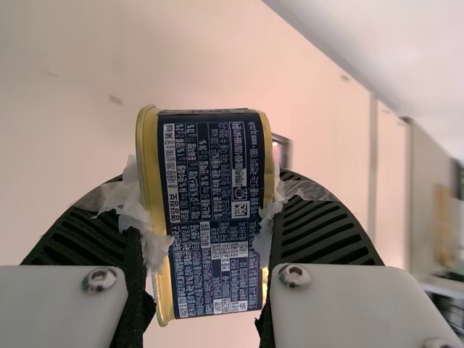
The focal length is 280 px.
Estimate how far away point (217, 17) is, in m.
0.382
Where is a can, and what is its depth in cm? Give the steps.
Position in the image: (205, 161)
Opposite edges: (151, 216), (270, 201)
Apparent span = √((270 - 151)² + (216 - 201)²) = 120 px
Physical span ≈ 4.4 cm
Distance = focal length · physical span / apparent span = 280 · 4.4 / 120 = 10.3 cm
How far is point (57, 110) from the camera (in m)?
0.251
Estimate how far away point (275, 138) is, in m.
0.461
